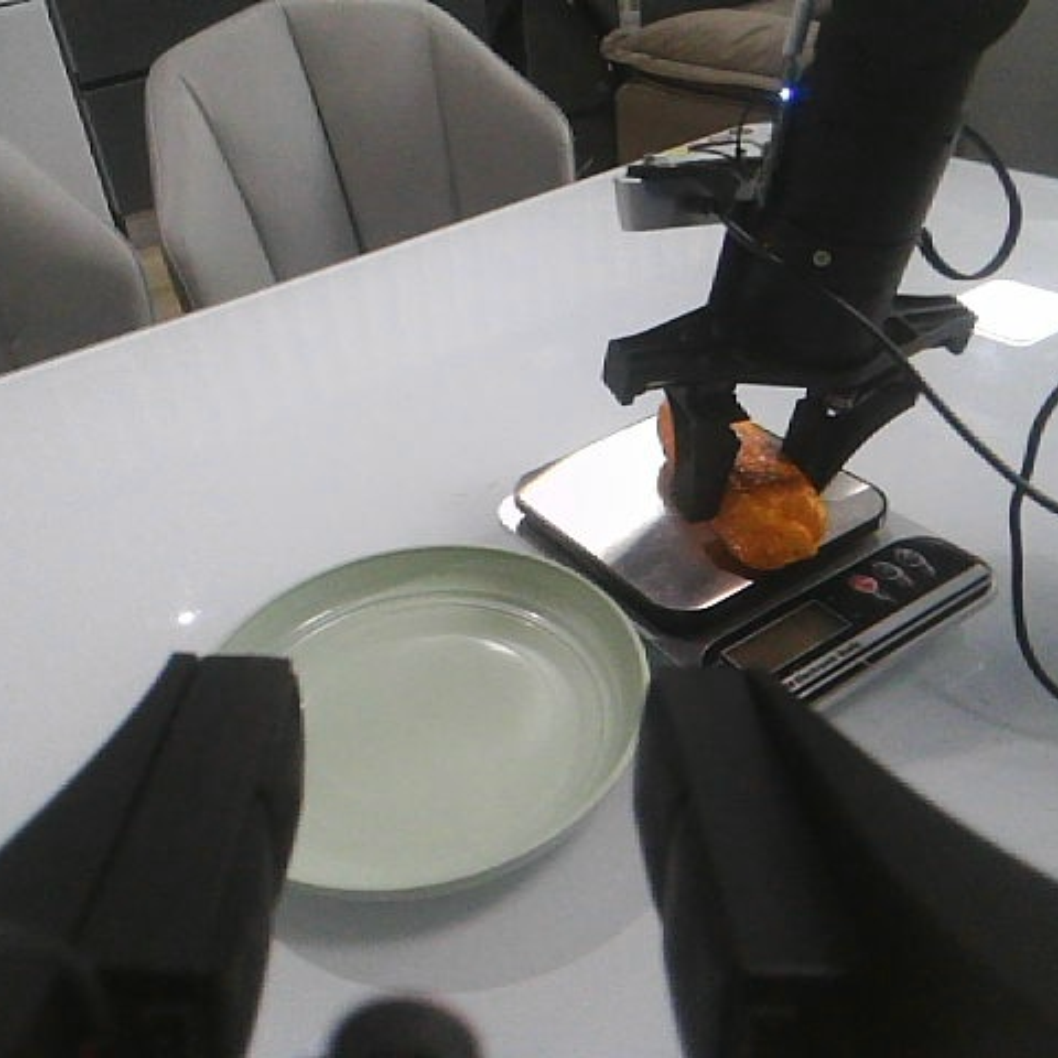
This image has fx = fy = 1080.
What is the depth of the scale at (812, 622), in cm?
49.6
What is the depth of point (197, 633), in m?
0.551
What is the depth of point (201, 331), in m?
0.876
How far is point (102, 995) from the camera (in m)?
0.073
